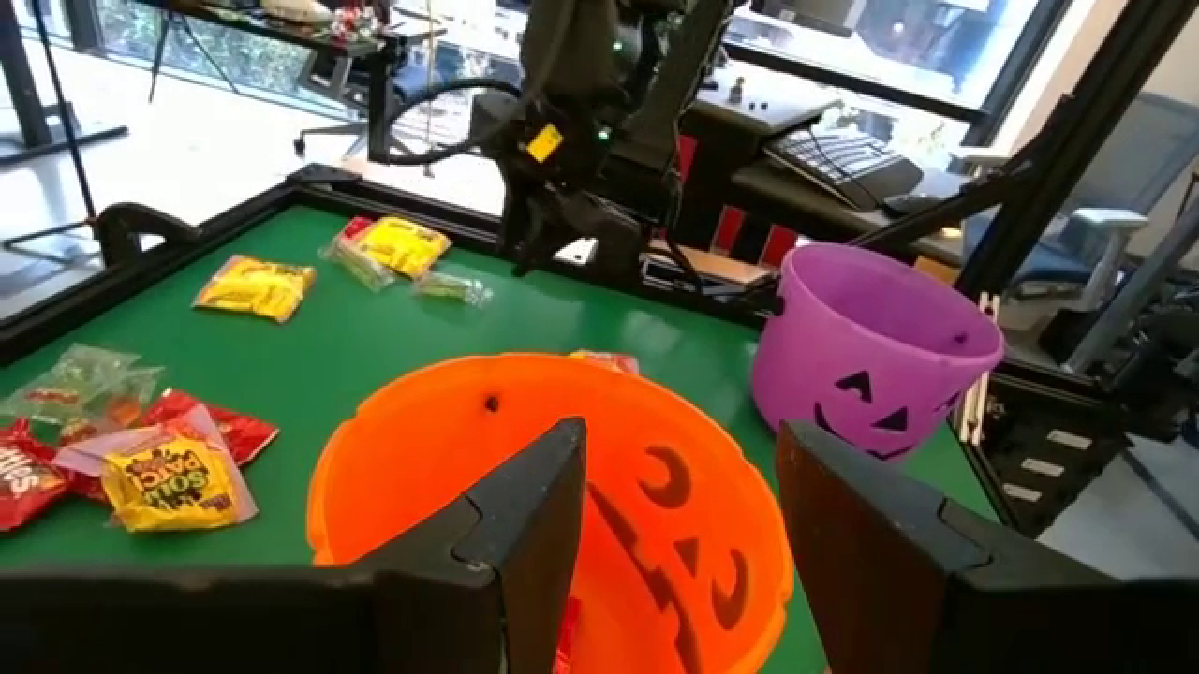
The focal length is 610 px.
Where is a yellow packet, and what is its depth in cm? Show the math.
Pixel: (401, 244)
Endpoints: (369, 228), (436, 261)
Size in pixels = sqrt((436 - 369)^2 + (261 - 228)^2) = 75 px
Physical size: about 8.0 cm
Depth = focal length * physical size / size in pixels = 610 * 8.0 / 75 = 65.1 cm
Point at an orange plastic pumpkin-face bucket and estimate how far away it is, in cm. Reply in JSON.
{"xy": [677, 487], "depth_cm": 29.8}
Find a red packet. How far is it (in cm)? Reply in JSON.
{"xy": [30, 478], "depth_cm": 31.0}
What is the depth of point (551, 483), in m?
0.077
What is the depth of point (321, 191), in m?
0.671
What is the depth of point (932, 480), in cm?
51.5
